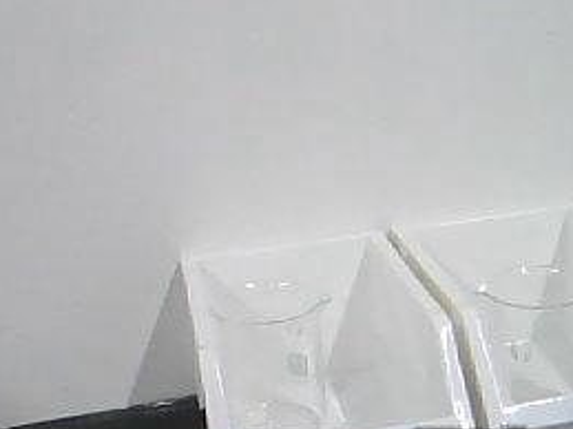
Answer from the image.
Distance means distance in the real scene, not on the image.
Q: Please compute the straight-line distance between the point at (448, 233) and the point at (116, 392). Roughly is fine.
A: They're about 11 inches apart.
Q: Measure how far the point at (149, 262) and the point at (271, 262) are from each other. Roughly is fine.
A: Around 3 inches.
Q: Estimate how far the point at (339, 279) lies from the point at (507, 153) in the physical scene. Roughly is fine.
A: I get 6 inches.
